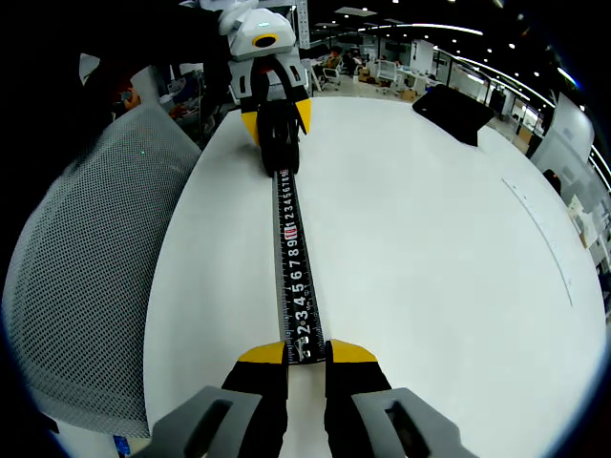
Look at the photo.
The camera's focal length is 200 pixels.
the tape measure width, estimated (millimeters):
25
